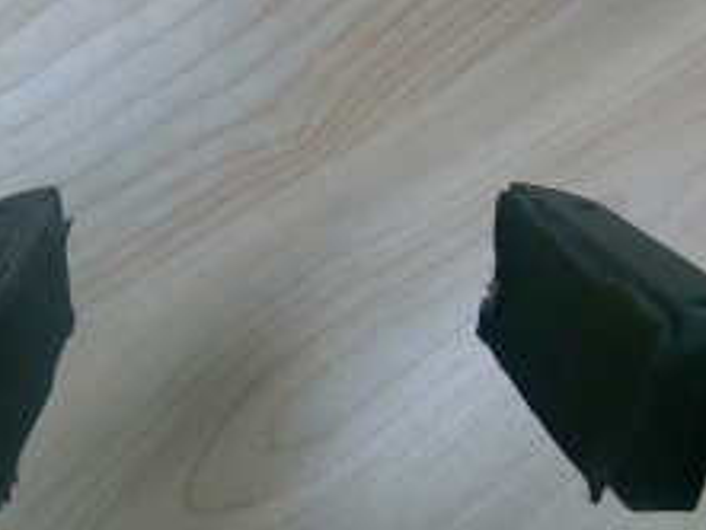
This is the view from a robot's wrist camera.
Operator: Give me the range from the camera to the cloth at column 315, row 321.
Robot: I don't see the cloth anywhere in the frame.
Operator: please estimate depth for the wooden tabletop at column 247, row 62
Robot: 16.5 cm
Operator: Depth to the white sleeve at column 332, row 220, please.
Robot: I don't see the white sleeve anywhere in the frame.
